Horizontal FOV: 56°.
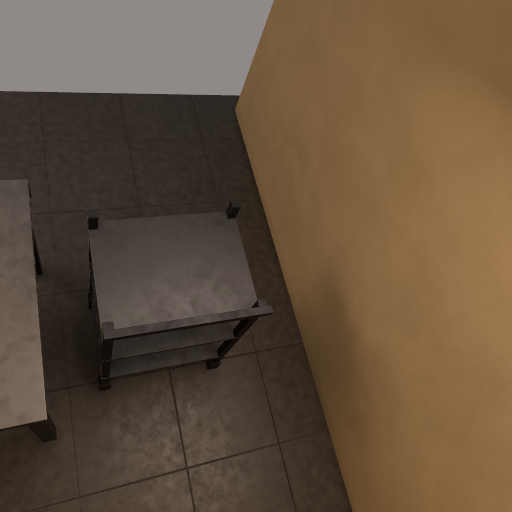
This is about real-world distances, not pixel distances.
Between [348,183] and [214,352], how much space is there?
3.457 ft

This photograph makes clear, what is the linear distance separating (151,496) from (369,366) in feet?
3.914

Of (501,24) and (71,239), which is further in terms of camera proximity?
(71,239)

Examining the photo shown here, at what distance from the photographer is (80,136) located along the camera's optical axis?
300.4cm

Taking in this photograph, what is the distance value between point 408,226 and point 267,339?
1216mm

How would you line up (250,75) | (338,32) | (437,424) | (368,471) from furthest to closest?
(250,75)
(368,471)
(338,32)
(437,424)

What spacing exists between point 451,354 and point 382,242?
0.536 m

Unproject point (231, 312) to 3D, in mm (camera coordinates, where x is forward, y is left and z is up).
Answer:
(1712, 88, -202)

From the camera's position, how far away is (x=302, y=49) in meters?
2.466

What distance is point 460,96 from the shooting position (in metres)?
1.545

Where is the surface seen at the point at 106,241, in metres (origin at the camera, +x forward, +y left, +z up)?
(1.824, 0.571, 0.055)

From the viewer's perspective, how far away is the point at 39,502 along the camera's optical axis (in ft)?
6.944

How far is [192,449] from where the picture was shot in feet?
7.849

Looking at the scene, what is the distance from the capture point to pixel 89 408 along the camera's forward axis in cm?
233.9

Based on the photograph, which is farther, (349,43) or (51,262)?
(51,262)

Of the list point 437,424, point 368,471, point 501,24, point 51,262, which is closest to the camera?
point 501,24

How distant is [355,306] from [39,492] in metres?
1.657

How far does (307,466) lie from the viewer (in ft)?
8.259

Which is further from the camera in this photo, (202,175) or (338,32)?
(202,175)

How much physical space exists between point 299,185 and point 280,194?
0.262 m

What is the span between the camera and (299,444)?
255.6 cm

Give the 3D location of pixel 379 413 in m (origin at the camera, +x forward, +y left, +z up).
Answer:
(2.162, -0.559, -0.713)

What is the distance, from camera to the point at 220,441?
2.447 meters
